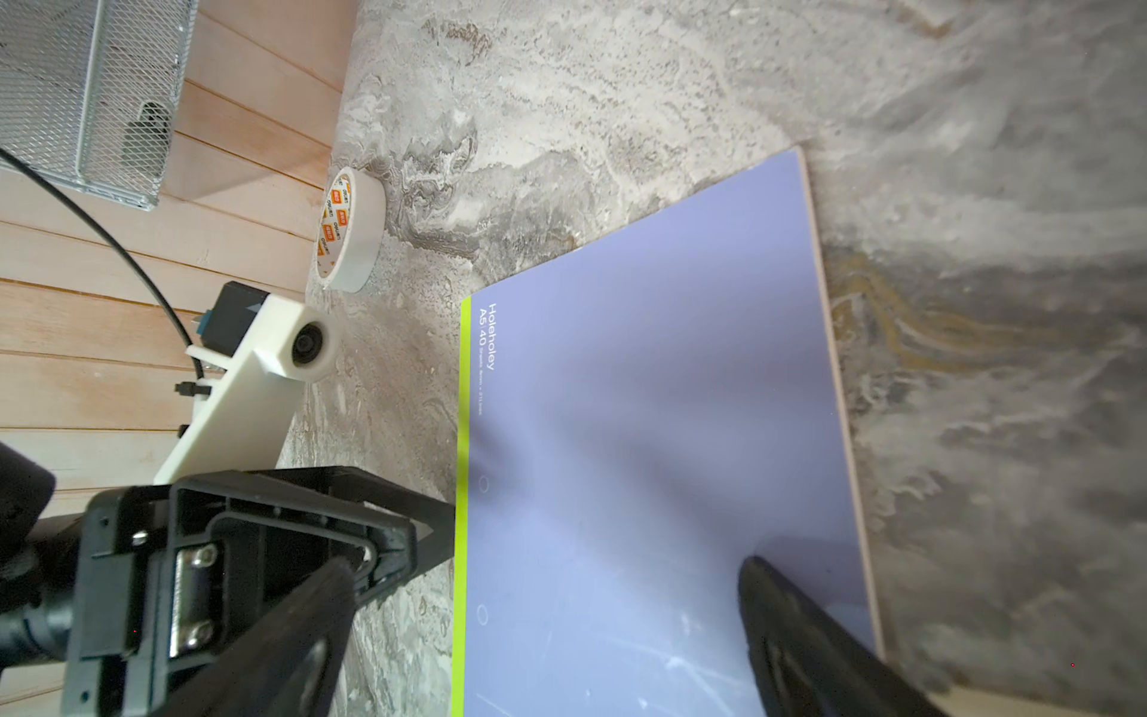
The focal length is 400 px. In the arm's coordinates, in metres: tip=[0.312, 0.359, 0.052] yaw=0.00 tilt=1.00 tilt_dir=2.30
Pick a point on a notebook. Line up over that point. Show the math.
Notebook: at (652, 434)
Going straight down, the gripper lands at: (648, 552)
Error right in the picture ≈ 0.003 m
Error up in the picture ≈ 0.033 m
Picture right, in the arm's axes = (cos(yaw), sin(yaw)) = (cos(0.00), sin(0.00)) = (1.000, 0.000)
Picture up, in the arm's axes = (-sin(yaw), cos(yaw)) = (0.000, 1.000)
Move = error right * picture right + error up * picture up = 0.003 * (1.000, 0.000) + 0.033 * (0.000, 1.000) = (0.003, 0.033) m
New position = tip + move = (0.312, 0.359) + (0.003, 0.033) = (0.315, 0.392) m
Length of the move = sqrt(0.003^2 + 0.033^2) = 0.033 m
Lined up before the move (within 0.02 m)? 0.033 >= 0.02, so no
